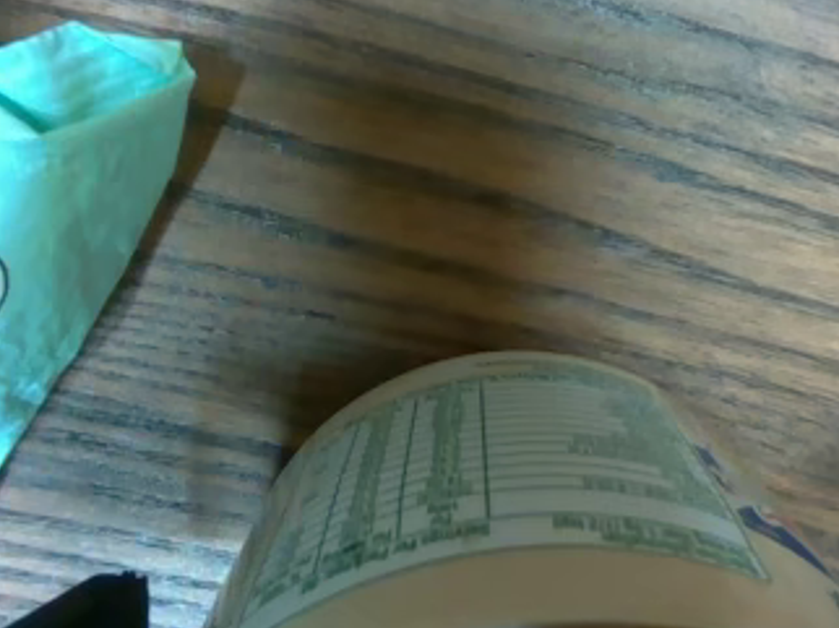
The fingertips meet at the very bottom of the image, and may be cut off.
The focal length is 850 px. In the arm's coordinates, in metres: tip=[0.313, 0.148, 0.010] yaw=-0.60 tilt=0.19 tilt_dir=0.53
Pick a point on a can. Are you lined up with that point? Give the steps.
Can: at (525, 551)
Spot straight below the gripper: (492, 545)
Offset right in the image ≈ 0.000 m
Offset up in the image ≈ 0.025 m
Image right, in the arm's axes = (cos(yaw), sin(yaw)) = (cos(-0.60), sin(-0.60)) = (0.825, -0.565)
Image up, in the arm's axes = (-sin(yaw), cos(yaw)) = (0.565, 0.825)
Move = offset right × image right + offset up × image up = 0.000 × (0.825, -0.565) + 0.025 × (0.565, 0.825) = (0.014, 0.021) m
New position = tip + move = (0.313, 0.148) + (0.014, 0.021) = (0.327, 0.169) m
Distance to move = √(0.014² + 0.021²) = 0.025 m
Lined up (within 0.02 m)? 0.025 ≥ 0.02, so no
